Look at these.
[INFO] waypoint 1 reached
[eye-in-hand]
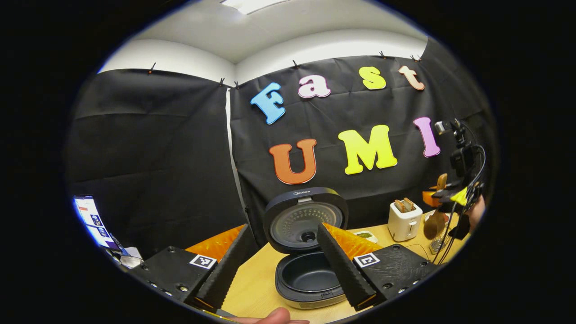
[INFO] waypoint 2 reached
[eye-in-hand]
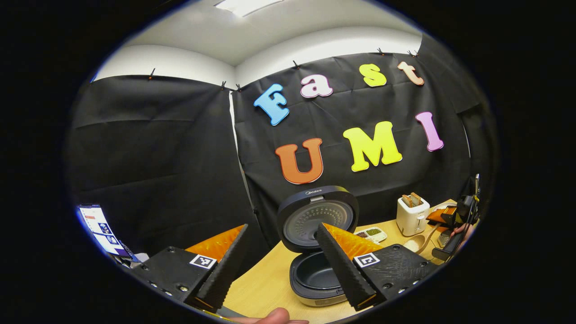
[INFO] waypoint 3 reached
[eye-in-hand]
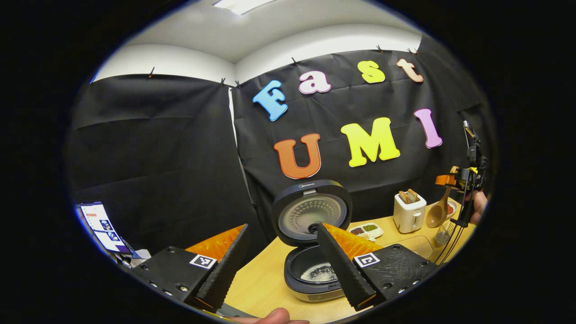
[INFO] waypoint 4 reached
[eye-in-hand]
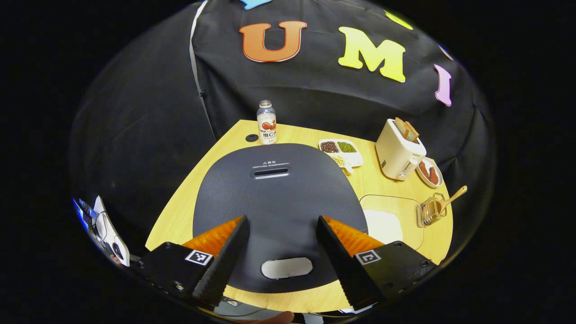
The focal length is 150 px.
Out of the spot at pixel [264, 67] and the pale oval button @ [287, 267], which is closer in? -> The pale oval button @ [287, 267].
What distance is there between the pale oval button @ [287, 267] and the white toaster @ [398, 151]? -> 0.426 m.
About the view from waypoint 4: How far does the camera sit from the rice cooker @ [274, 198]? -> 0.172 m.
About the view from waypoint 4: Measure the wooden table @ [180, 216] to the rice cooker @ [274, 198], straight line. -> 0.354 m.
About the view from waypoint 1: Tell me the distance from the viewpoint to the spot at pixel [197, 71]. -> 1.025 m.
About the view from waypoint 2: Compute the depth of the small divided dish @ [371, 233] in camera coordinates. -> 0.511 m.
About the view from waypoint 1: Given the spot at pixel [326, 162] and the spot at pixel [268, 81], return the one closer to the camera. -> The spot at pixel [326, 162].
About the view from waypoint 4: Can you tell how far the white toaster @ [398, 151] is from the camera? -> 0.329 m.
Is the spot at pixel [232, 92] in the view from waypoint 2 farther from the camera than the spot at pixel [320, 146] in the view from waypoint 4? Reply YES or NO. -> YES.
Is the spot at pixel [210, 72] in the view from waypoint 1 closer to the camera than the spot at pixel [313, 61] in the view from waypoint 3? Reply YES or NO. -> NO.
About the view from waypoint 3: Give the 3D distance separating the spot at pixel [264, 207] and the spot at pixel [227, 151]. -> 0.544 m.
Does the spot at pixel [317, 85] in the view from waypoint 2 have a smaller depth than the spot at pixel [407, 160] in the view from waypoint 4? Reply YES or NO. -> NO.
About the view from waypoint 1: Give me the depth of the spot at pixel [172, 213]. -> 0.546 m.
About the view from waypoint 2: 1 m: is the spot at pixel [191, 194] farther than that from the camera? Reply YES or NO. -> NO.
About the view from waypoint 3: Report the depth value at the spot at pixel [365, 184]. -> 0.742 m.
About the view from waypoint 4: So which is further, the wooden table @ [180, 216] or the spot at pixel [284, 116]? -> The spot at pixel [284, 116].
